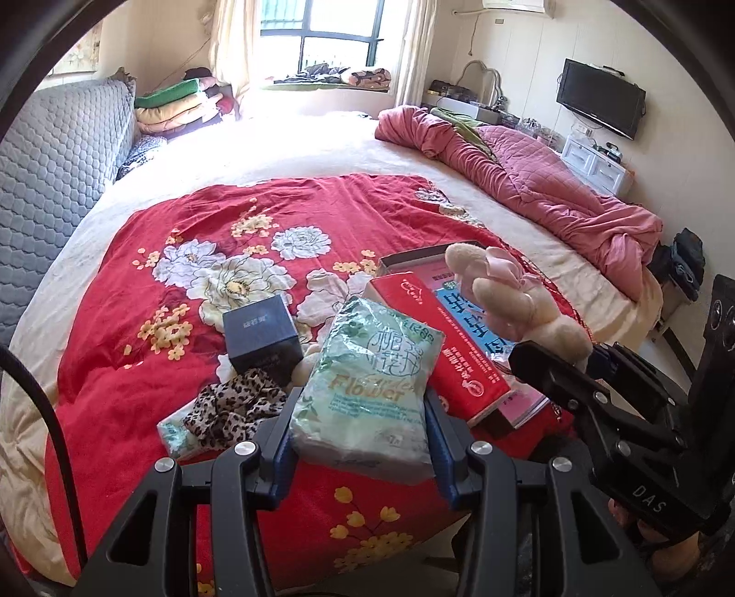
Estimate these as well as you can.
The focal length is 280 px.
Tell me if the tissue pack near (367, 391) is farther away than the red floral blanket near (137, 331).
no
Tell me if the point at (555, 252) is farther away than the point at (506, 287).
yes
Tell me if the point at (544, 176) is farther away than the point at (299, 92).
no
Tell me if the point at (517, 431) is farther away than the point at (447, 202).
no
Now find how far the red floral blanket near (137, 331) is from the tissue pack near (367, 391). Answer in m.
0.386 metres
Estimate the true distance between the point at (506, 287) and the point at (555, 252). Answer in m.
0.671 metres
Taking 0.5 metres as the threshold, is the point at (253, 367) beyond it from the camera?
no
